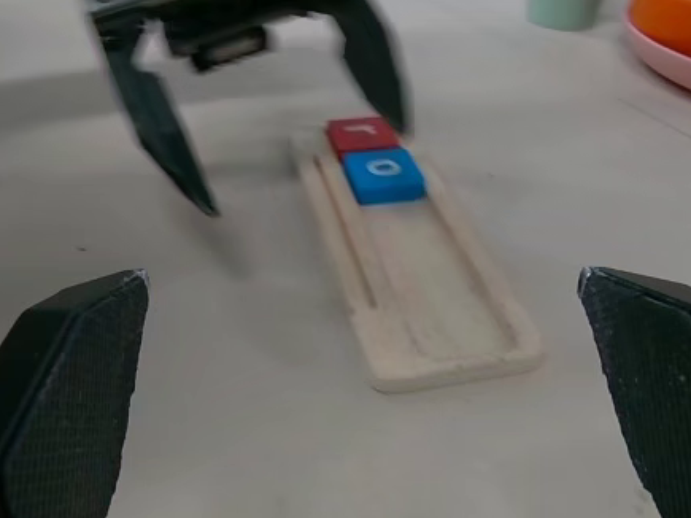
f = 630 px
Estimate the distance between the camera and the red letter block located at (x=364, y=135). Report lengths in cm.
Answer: 30.3 cm
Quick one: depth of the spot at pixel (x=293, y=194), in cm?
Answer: 27.1 cm
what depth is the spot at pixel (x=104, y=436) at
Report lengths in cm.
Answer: 7.9 cm
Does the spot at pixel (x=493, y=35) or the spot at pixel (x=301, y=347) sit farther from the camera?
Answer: the spot at pixel (x=493, y=35)
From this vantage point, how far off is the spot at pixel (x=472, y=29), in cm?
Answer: 43.8 cm
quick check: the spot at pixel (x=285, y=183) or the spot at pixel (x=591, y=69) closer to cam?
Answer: the spot at pixel (x=285, y=183)
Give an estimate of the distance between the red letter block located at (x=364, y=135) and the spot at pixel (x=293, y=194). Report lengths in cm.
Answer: 5.5 cm
